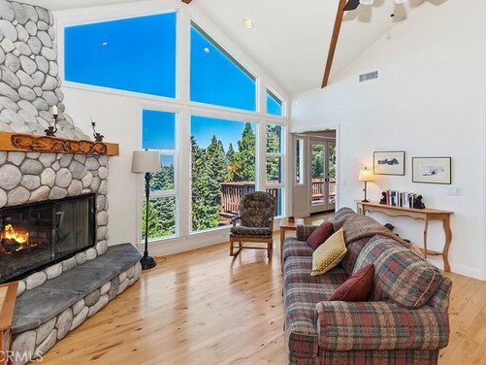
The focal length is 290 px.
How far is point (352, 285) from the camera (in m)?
1.97
